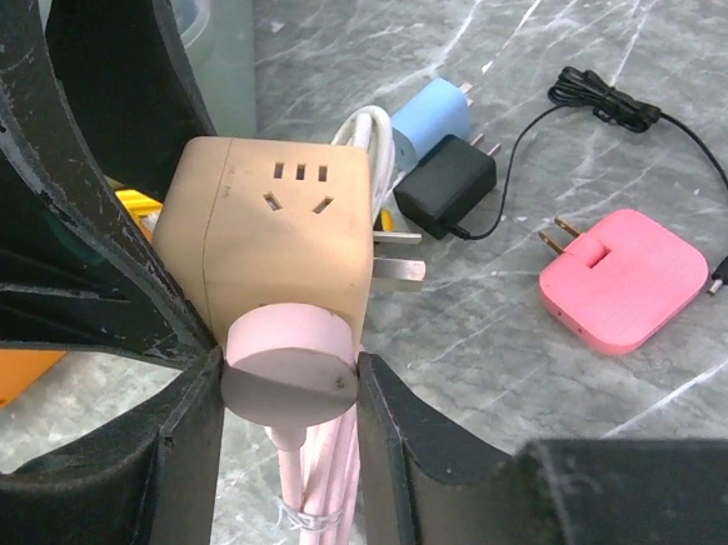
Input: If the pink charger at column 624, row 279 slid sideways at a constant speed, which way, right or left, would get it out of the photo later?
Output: left
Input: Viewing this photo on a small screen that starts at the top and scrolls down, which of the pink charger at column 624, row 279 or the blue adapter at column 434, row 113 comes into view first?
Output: the blue adapter
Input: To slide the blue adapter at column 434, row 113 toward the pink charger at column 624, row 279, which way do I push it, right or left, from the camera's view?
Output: right
